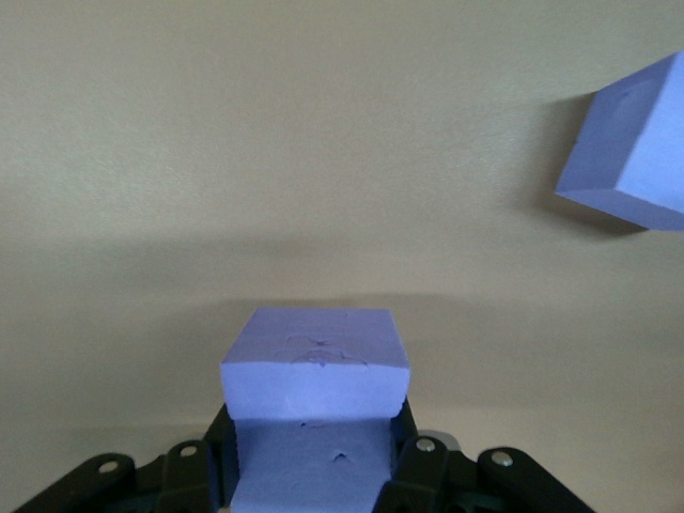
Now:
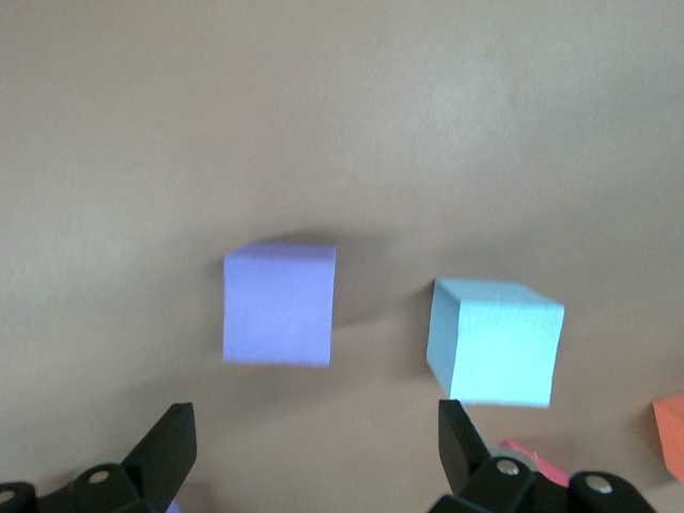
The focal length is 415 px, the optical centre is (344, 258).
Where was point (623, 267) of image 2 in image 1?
out of view
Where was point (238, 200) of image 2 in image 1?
[612, 34]
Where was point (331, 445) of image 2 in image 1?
[593, 372]
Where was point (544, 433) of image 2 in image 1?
out of view
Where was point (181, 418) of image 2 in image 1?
on the gripper
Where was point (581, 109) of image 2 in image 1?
out of view
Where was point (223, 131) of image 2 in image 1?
out of view
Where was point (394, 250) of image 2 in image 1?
out of view
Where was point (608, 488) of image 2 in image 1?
on the gripper
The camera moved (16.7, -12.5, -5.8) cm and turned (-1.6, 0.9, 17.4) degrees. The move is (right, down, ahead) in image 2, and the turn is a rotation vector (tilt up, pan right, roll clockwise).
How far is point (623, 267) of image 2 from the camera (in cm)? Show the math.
Same point in image 1: out of view, so can't triangulate
Estimated depth ≈ 28.8 cm
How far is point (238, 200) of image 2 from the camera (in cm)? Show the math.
Same point in image 1: (612, 34)
Lens distortion: small
With the camera's turn undone = (612, 34) rotated by (1.6, -0.9, -17.4) degrees = (526, -49)
Shift in x = 526 - 238 = 288 px
Pixels from centre = 526 - 344 = 182 px
Depth = (focal length · move right - pixels from centre · move ahead) / shift = (415 · 16.7 - 182 · (-5.8)) / 288 = (6930.5 - (-1055.6)) / 288 = 7986.1 / 288 = 27.7 cm
